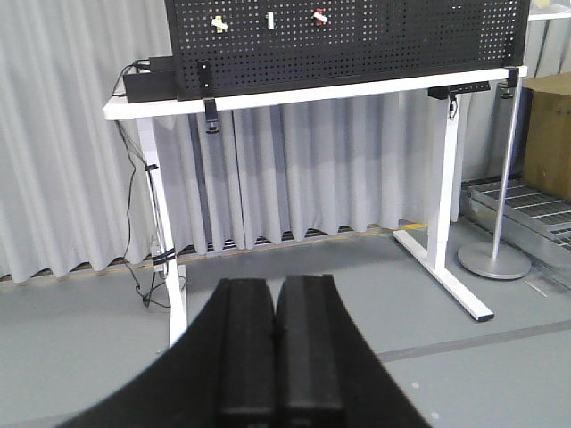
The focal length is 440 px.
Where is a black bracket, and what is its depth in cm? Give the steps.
Position in the image: (205, 70)
Edges: (203, 60), (213, 133)
Size in the image = sqrt((213 - 203)^2 + (133 - 60)^2) = 74 px
True size ≈ 18.0 cm
Distance from the camera = focal length * true size / size in the image = 440 * 18.0 / 74 = 107.0 cm
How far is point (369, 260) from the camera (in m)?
1.933
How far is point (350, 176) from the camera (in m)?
2.060
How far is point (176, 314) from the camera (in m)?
1.583
